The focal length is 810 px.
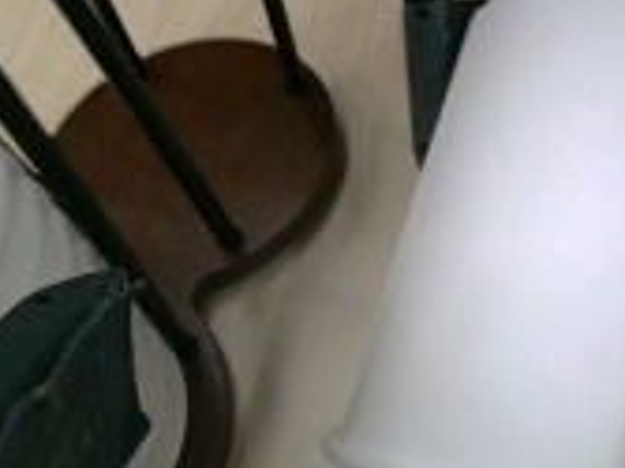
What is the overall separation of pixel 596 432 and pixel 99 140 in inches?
8.91

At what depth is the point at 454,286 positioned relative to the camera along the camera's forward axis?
0.385 ft

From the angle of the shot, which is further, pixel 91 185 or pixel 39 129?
pixel 91 185

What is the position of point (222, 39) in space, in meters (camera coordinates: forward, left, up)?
(0.306, 0.033, 0.072)

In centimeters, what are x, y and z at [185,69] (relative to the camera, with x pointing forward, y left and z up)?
(30.2, 4.6, 6.0)

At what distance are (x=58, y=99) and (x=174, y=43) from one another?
0.051 metres

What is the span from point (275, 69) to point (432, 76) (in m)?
0.139

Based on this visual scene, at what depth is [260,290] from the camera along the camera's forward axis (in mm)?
252

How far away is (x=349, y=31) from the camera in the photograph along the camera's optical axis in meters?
0.310

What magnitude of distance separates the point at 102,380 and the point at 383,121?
0.212 m

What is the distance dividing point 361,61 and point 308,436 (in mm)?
143

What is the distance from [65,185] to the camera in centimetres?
17.4

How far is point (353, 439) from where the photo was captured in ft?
0.400

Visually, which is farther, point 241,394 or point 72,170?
point 241,394

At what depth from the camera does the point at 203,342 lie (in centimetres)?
23.4

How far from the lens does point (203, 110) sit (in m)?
0.288

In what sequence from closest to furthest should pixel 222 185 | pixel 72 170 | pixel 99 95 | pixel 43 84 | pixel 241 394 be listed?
pixel 72 170
pixel 241 394
pixel 222 185
pixel 99 95
pixel 43 84

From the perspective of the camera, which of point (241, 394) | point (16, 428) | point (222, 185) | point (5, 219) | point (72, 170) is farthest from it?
point (222, 185)

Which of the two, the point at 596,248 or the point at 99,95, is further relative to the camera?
the point at 99,95

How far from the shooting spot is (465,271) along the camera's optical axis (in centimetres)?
11.7

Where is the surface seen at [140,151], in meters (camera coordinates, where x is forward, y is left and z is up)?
(0.282, 0.059, 0.028)

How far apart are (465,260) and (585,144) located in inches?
0.93

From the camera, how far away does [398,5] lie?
1.024ft
